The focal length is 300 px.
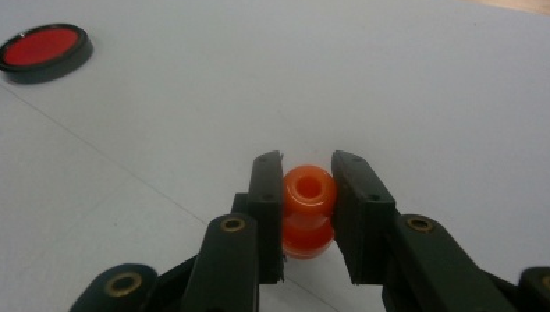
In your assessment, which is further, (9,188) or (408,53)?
(408,53)

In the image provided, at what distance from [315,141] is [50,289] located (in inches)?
6.00

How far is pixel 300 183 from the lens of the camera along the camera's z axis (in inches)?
3.77

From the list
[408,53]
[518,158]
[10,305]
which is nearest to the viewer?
[10,305]

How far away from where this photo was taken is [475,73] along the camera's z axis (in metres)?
0.21

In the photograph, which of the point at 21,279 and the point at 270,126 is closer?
the point at 21,279

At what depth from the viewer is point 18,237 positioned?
0.515ft

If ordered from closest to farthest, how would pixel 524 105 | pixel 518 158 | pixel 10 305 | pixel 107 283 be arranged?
pixel 107 283 < pixel 10 305 < pixel 518 158 < pixel 524 105

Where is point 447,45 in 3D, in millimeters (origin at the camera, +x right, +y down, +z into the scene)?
(137, -88, 237)

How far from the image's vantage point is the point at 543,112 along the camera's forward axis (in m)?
0.19

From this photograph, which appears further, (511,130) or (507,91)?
(507,91)

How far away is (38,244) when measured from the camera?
0.15 metres

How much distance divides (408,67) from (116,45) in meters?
0.24

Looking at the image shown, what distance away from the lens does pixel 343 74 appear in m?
0.22

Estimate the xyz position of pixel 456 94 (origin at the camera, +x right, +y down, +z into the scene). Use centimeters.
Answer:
(12.3, -4.2, 20.2)

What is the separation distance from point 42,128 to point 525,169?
0.30 meters

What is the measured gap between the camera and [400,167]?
0.17 m

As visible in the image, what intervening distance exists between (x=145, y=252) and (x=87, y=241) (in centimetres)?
3.3

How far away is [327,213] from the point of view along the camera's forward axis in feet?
0.31

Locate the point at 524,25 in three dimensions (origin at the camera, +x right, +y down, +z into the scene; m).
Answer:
(0.208, -0.108, 0.248)

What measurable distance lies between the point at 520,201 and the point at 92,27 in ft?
1.19

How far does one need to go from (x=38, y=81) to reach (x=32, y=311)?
18.1 centimetres

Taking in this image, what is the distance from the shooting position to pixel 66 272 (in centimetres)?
14.4
